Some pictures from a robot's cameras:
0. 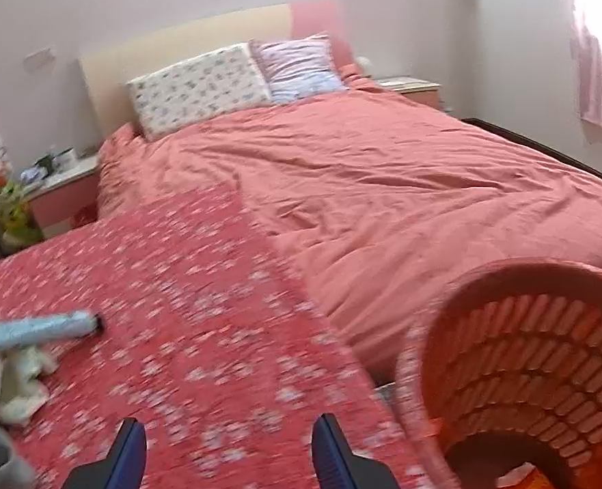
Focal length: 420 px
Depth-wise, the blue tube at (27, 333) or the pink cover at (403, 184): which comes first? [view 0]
blue tube

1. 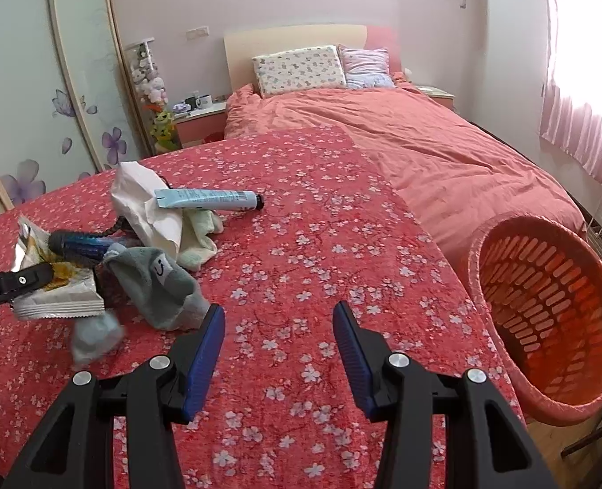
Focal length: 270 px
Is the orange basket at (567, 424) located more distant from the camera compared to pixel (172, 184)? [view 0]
no

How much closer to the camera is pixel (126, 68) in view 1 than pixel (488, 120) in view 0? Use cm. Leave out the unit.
133.6

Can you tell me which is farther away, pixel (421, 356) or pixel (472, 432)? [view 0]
pixel (472, 432)

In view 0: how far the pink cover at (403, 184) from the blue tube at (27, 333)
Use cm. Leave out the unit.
101.2

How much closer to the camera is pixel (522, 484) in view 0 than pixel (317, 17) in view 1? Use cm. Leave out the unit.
130.6

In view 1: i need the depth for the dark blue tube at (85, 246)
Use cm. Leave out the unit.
17.8

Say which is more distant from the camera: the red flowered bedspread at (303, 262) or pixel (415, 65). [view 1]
pixel (415, 65)

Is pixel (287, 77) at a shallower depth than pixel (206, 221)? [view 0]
no

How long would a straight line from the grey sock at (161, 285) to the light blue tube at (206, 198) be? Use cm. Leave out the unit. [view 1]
10.0

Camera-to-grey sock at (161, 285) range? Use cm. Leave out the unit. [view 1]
19.0

